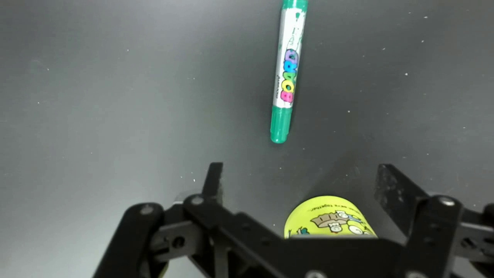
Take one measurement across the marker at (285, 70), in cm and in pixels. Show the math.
Actual size ~ 1.7 cm
Edge pixels: (276, 69), (297, 72)
Apparent size = sqrt((297 - 276)**2 + (72 - 69)**2) = 21 px
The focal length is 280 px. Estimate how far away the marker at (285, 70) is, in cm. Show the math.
Distance from the camera = focal length * actual size / apparent size = 280 * 1.7 / 21 = 22.7 cm
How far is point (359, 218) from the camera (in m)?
0.259
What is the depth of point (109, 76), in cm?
24.4
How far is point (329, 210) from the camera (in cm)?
26.3
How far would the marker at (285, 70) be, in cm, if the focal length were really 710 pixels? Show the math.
Distance from the camera = focal length * actual size / apparent size = 710 * 1.7 / 21 = 57.5 cm
